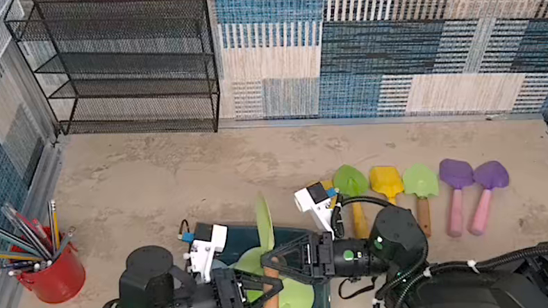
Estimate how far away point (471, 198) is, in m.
1.088
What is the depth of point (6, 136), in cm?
109.2
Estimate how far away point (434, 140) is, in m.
1.204
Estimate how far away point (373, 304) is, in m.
0.743
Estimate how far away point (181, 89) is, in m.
1.183
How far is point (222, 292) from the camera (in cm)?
68.9
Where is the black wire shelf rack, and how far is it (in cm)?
(104, 52), 111.0 cm
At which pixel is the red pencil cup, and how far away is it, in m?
(69, 268), 0.981 m
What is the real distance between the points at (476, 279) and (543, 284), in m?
0.070
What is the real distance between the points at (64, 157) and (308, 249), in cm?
71.6
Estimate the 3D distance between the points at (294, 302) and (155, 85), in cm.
57.8
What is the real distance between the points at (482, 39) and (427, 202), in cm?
36.7
